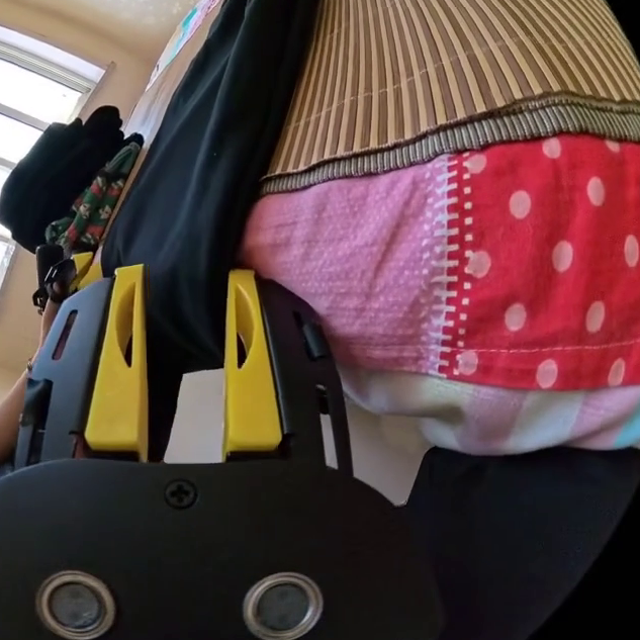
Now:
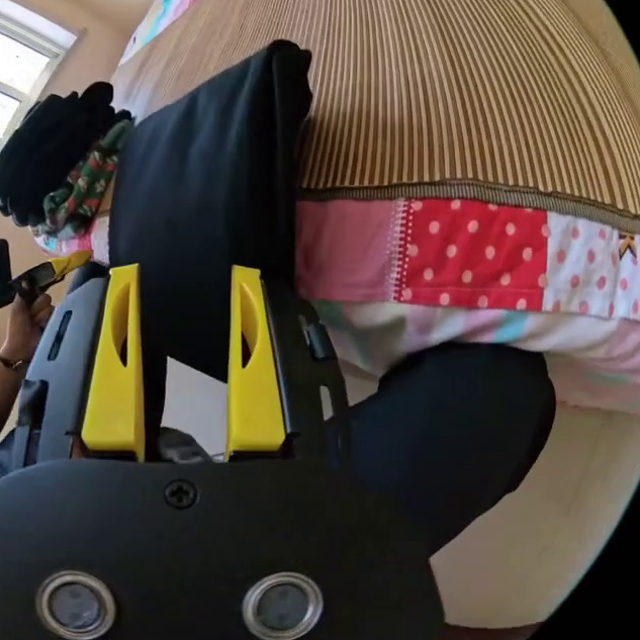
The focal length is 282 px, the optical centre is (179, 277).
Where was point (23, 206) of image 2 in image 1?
[27, 235]
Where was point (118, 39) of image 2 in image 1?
[145, 69]
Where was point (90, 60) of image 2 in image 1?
[117, 91]
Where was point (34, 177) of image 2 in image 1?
[38, 205]
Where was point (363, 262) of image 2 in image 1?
[379, 292]
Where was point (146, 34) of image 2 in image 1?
[167, 59]
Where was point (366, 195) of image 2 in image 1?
[376, 165]
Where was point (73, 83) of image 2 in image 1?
hidden
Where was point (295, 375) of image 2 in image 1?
on the gripper
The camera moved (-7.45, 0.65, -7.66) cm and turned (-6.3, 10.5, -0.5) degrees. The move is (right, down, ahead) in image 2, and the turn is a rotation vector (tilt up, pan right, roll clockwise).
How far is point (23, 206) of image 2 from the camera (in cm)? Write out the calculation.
In image 1: (27, 235)
Lens distortion: too large to triangulate
Estimated depth ≈ 53.4 cm
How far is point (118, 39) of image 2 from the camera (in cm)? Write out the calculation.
In image 1: (145, 69)
Lens distortion: too large to triangulate
Estimated depth ≈ 142.7 cm
